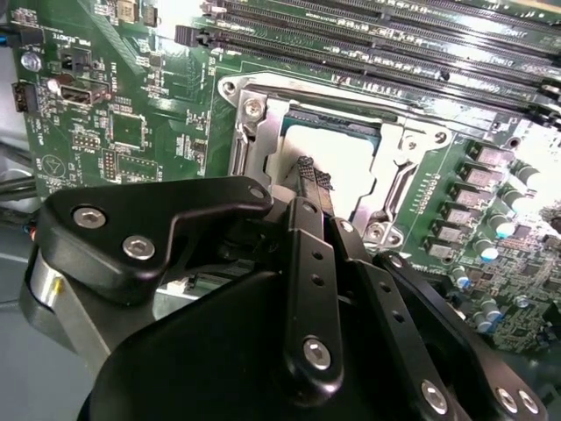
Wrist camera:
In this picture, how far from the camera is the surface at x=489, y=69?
0.13 m.
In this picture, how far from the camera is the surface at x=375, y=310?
0.08 m.
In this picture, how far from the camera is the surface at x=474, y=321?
0.20 m.
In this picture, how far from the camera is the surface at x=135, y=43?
0.14 m.
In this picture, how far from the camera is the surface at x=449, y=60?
0.13 m.
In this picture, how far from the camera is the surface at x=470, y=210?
0.17 m.
